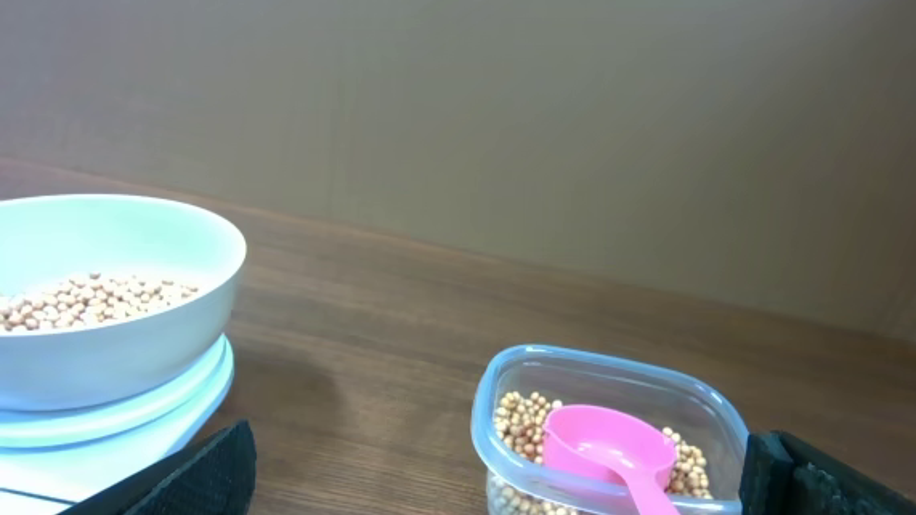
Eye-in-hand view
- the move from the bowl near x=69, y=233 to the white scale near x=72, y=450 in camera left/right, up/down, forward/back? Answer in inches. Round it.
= 3 to the right, 5 down and 3 back
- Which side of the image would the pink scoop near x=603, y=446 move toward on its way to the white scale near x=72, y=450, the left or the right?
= left
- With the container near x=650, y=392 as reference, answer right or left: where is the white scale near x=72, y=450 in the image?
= left
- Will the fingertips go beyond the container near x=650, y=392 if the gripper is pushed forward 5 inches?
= nope
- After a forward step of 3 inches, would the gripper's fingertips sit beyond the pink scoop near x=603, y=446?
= nope
